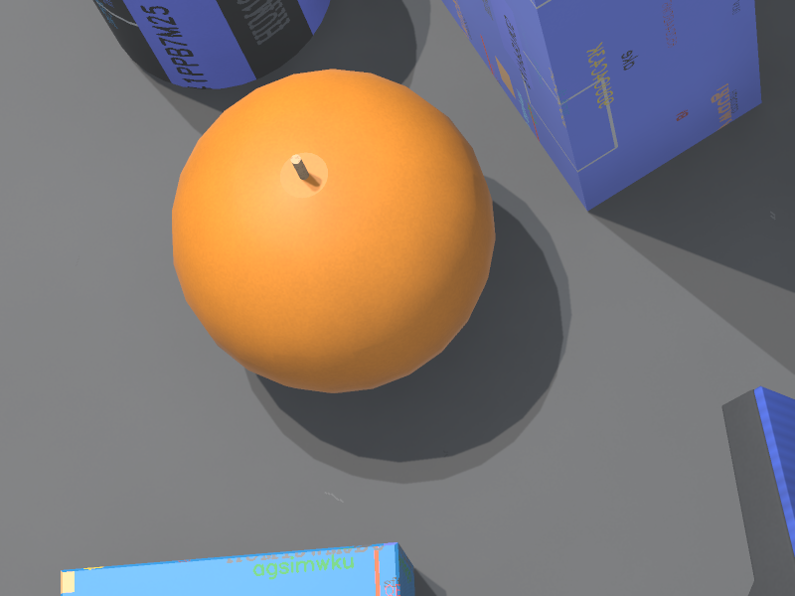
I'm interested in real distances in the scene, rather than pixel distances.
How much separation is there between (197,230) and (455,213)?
6.5 cm

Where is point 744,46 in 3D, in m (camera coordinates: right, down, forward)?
(0.090, -0.065, 0.658)

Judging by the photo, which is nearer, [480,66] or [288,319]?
[288,319]

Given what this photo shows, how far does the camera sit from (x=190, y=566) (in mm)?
650

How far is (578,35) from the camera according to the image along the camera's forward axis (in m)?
0.600

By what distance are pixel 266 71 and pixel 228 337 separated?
10.3 centimetres

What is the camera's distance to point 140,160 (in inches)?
28.43

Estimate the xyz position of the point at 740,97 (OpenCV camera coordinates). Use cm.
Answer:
(9.3, -5.4, 68.5)

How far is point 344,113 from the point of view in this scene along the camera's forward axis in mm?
635

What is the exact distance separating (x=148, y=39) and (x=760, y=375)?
18.9 cm

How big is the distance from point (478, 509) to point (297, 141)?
0.113 meters

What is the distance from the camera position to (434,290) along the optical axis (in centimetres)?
63.4

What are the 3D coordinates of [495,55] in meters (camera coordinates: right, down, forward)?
(0.026, -0.065, 0.685)

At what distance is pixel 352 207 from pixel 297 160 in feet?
0.060

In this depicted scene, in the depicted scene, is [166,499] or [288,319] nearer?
[288,319]

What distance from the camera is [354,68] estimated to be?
0.721m

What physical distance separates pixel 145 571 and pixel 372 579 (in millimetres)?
59

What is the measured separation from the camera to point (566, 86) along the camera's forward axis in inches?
24.43

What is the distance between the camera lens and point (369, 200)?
62.4 cm

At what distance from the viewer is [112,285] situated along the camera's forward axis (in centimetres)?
71.1
